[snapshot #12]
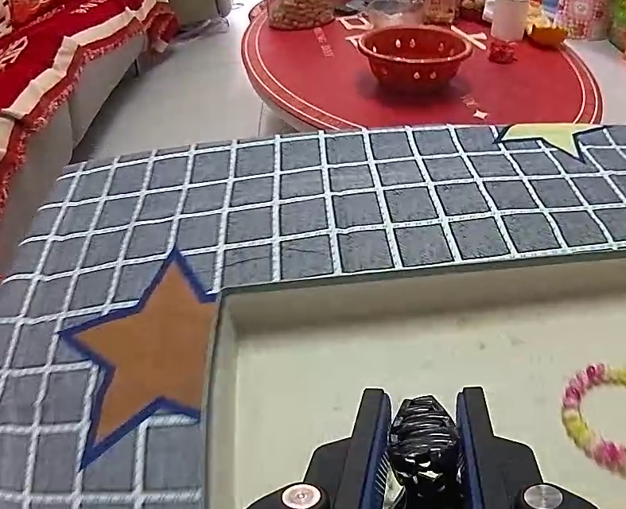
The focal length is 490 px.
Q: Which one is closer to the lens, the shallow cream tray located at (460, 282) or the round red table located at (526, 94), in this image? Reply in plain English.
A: The shallow cream tray, it seems.
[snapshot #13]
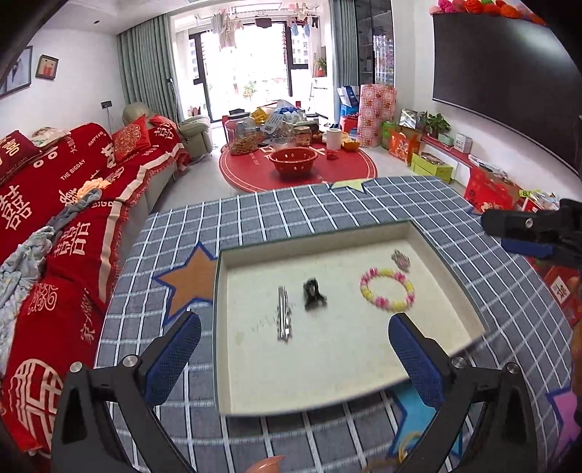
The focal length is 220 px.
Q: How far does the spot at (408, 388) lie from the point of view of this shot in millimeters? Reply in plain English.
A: I'd say 173 mm.
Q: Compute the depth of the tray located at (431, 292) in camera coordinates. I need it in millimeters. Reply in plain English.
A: 254 mm from the camera.
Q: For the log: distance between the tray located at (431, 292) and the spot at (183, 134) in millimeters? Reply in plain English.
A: Just about 2457 mm.
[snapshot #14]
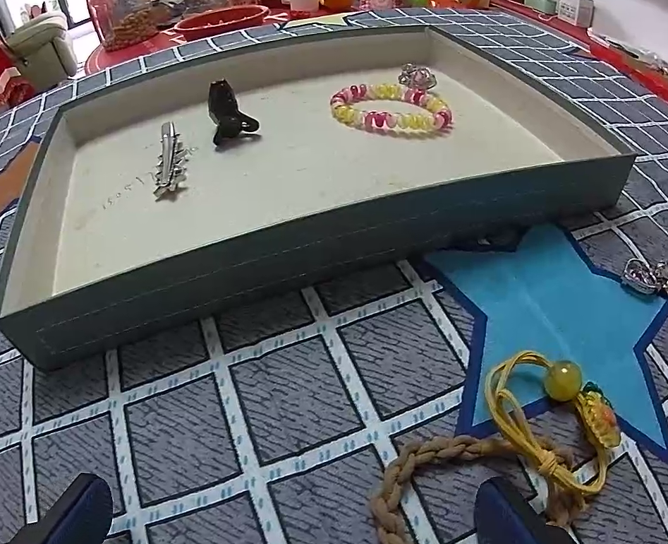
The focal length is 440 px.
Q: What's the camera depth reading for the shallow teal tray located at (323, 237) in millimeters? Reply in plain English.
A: I'd estimate 147 mm.
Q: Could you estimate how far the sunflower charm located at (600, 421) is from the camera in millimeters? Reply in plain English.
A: Somewhere near 111 mm.
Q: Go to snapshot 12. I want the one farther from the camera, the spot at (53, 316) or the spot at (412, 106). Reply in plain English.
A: That's the spot at (412, 106).
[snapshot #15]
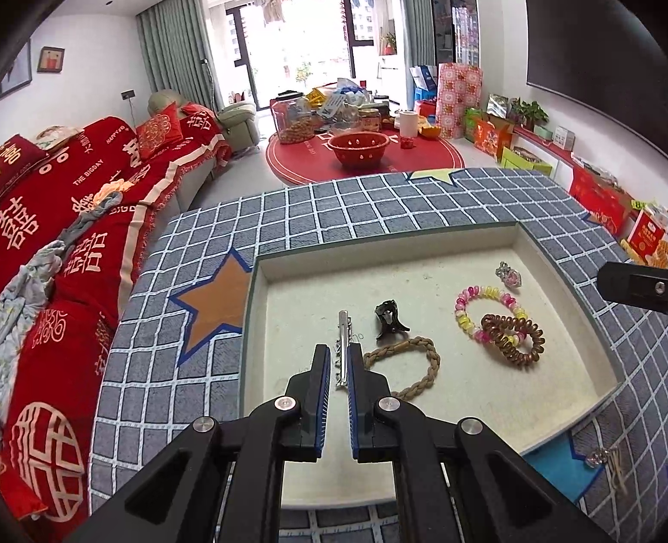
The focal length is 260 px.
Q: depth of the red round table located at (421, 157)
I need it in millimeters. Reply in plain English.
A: Approximately 755 mm.
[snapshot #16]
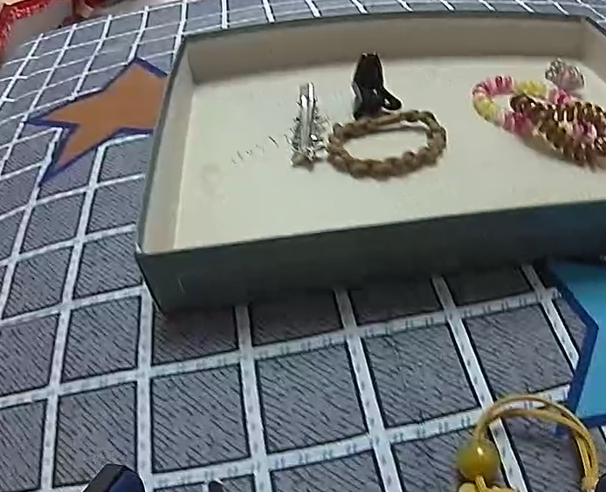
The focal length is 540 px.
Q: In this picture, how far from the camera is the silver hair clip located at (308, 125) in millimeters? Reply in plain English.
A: Maybe 280 mm.
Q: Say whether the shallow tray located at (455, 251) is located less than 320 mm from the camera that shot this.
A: Yes
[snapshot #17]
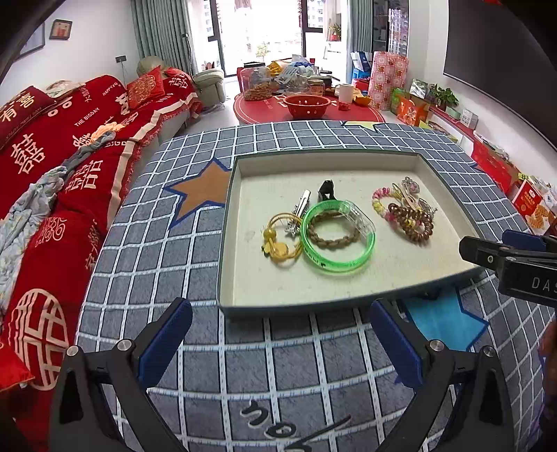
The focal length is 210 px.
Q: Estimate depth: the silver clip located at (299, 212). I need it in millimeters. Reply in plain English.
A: Depth: 233 mm.
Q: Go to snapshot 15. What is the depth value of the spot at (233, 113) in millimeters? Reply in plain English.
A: Approximately 1929 mm.
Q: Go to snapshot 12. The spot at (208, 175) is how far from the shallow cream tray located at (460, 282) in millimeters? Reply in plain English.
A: Approximately 243 mm.
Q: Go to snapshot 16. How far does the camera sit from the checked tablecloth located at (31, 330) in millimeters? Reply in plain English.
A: Roughly 213 mm from the viewpoint.
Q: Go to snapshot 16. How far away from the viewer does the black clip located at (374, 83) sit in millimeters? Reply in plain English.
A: Depth: 282 mm.
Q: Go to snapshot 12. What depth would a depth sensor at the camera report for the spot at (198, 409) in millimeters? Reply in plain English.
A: The camera is 251 mm from the spot at (198, 409).
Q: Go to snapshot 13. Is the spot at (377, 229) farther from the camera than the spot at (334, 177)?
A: No
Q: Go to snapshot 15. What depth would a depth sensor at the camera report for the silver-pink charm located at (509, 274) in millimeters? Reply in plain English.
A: The depth is 221 mm.
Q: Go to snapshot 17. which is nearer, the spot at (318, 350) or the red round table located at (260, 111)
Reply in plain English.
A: Pretty sure it's the spot at (318, 350).
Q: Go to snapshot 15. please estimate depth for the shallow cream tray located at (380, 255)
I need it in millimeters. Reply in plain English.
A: Estimated at 257 mm.
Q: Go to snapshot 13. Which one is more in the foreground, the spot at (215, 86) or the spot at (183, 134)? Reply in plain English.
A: The spot at (183, 134) is the nearer one.
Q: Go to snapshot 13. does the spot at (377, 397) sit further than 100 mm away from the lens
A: Yes
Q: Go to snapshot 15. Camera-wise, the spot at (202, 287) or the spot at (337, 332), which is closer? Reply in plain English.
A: Pretty sure it's the spot at (337, 332).
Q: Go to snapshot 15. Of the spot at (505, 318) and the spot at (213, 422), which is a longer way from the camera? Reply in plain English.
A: The spot at (505, 318) is further away.
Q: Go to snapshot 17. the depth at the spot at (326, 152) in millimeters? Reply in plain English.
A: It's 281 mm away.
